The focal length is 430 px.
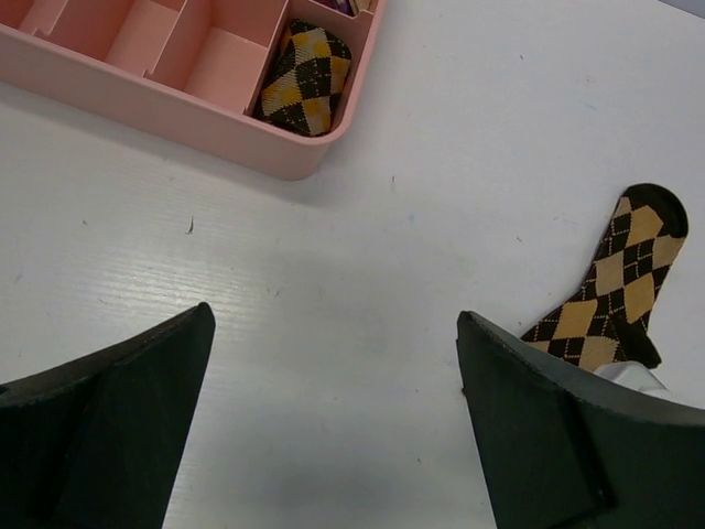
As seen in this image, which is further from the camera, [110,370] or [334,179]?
[334,179]

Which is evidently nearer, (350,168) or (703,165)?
(350,168)

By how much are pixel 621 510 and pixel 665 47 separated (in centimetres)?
60.8

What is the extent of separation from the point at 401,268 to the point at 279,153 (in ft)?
0.439

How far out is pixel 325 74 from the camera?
0.297 metres

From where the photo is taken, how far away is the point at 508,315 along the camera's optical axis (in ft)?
1.210

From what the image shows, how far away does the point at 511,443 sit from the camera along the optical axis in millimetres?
101

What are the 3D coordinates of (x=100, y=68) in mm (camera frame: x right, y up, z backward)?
(-141, 112, -240)

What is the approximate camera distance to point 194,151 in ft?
1.071

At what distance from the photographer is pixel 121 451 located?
0.301 feet

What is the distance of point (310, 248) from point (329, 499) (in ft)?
0.599

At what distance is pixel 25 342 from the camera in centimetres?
27.4

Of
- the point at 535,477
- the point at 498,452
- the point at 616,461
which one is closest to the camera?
the point at 616,461

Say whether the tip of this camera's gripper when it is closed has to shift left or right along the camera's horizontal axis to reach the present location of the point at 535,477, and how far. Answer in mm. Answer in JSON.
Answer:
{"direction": "right", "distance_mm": 44}

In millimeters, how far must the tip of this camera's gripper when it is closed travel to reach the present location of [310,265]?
186

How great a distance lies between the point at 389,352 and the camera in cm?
33.5

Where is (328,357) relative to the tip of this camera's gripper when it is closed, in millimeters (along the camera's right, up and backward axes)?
(-11, -50, -173)

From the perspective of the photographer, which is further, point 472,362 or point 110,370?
point 472,362

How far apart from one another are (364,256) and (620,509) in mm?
287

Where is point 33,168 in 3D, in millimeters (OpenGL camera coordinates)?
(-220, 69, -295)

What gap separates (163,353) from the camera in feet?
0.363

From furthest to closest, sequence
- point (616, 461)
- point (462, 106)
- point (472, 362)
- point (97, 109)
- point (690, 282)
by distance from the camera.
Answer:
point (690, 282) → point (462, 106) → point (97, 109) → point (472, 362) → point (616, 461)

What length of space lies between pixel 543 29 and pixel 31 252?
0.505m

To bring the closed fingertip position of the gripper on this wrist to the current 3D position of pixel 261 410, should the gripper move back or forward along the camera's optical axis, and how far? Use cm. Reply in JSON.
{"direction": "forward", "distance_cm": 15.4}

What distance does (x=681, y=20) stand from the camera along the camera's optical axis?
0.507 metres

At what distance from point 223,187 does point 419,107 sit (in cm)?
18.9

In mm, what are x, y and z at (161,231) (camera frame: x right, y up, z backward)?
(-136, 25, -309)
